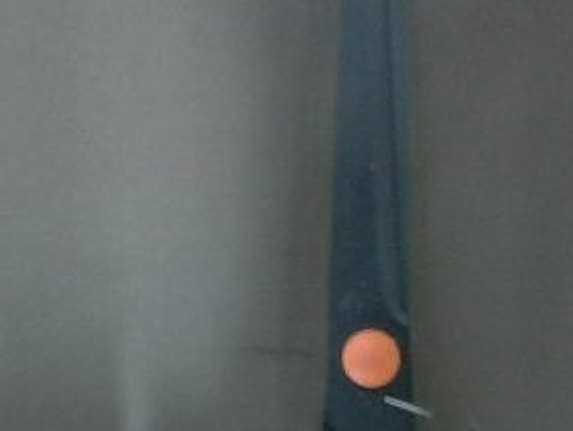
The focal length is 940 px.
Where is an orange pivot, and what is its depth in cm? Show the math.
Position in the image: (372, 354)
Opposite edges: (349, 336), (393, 380)
Size in pixels = √((393 − 349)² + (380 − 336)²) = 62 px
Real size ≈ 1.1 cm
Distance = focal length × real size ÷ size in pixels = 940 × 1.1 ÷ 62 = 16.7 cm
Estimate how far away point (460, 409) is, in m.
0.174
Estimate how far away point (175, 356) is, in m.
0.177
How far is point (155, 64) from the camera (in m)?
0.170
